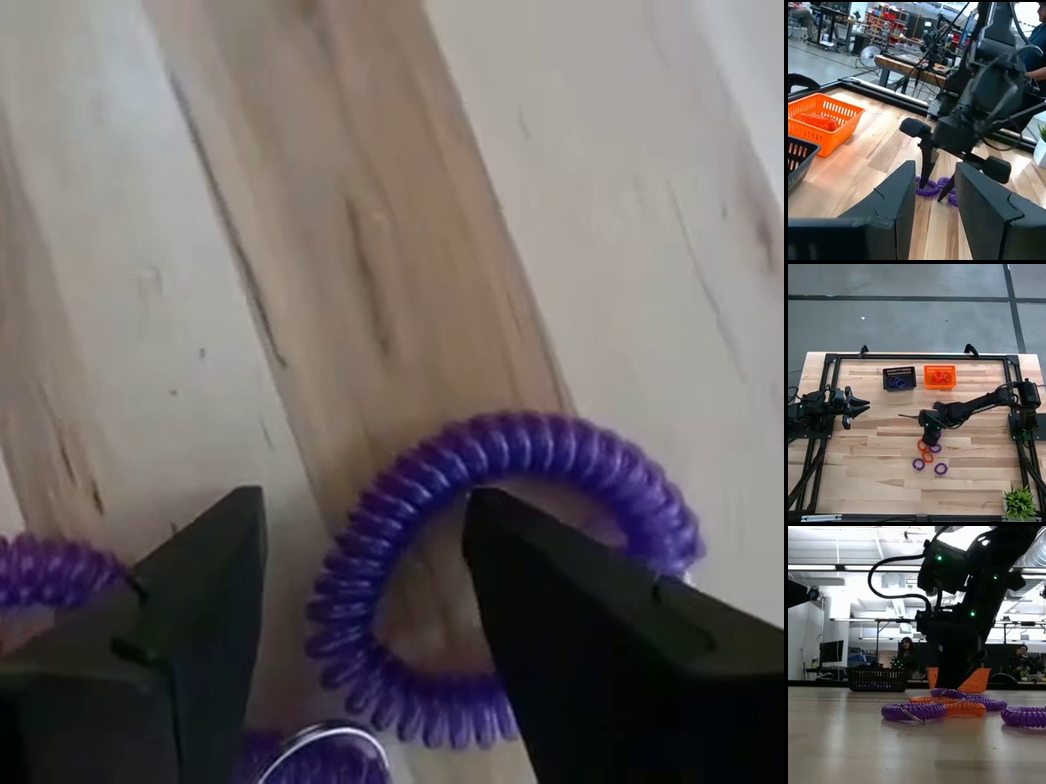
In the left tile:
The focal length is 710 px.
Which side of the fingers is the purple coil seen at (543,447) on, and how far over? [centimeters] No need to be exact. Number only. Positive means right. +2
